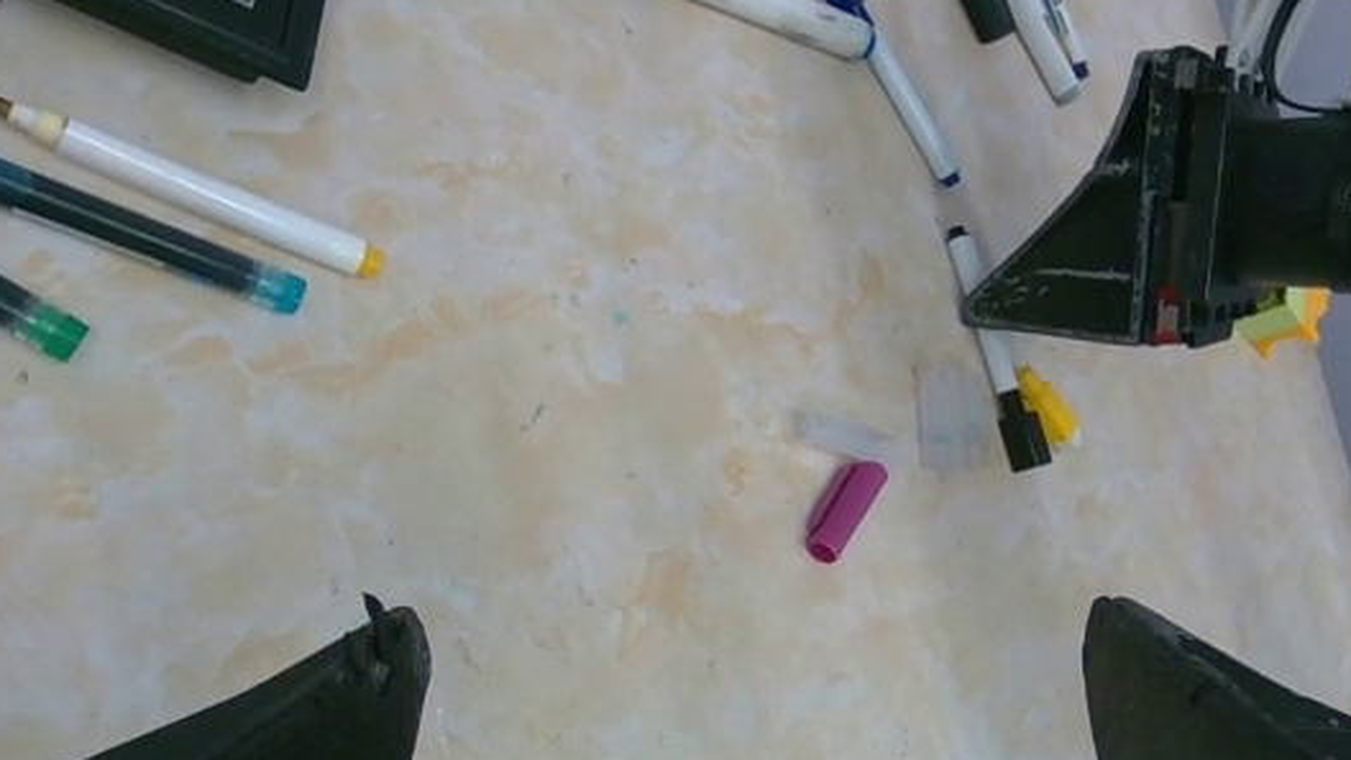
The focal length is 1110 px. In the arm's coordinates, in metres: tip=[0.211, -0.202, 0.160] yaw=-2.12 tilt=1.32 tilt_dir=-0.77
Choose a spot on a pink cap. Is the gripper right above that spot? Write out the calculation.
Pink cap: at (853, 490)
Going straight down, the gripper lands at: (342, 739)
Error right in the image ≈ 0.156 m
Error up in the image ≈ 0.097 m
Image right, in the arm's axes = (cos(yaw), sin(yaw)) = (cos(-2.12), sin(-2.12)) = (-0.522, -0.853)
Image up, in the arm's axes = (-sin(yaw), cos(yaw)) = (0.853, -0.522)
Move = error right × image right + error up × image up = 0.156 × (-0.522, -0.853) + 0.097 × (0.853, -0.522) = (0.001, -0.184) m
New position = tip + move = (0.211, -0.202) + (0.001, -0.184) = (0.212, -0.386) m
Length of the move = √(0.001² + (-0.184)²) = 0.184 m
Lined up (within 0.02 m)? 0.184 ≥ 0.02, so no
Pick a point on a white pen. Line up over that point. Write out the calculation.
White pen: at (190, 190)
Going straight down, the gripper lands at: (342, 739)
Error right in the image ≈ -0.056 m
Error up in the image ≈ 0.117 m
Image right, in the arm's axes = (cos(yaw), sin(yaw)) = (cos(-2.12), sin(-2.12)) = (-0.522, -0.853)
Image up, in the arm's axes = (-sin(yaw), cos(yaw)) = (0.853, -0.522)
Move = error right × image right + error up × image up = -0.056 × (-0.522, -0.853) + 0.117 × (0.853, -0.522) = (0.129, -0.013) m
New position = tip + move = (0.211, -0.202) + (0.129, -0.013) = (0.340, -0.215) m
Length of the move = √(0.129² + (-0.013)²) = 0.130 m
Lined up already (within 0.02 m)? 0.130 ≥ 0.02, so no
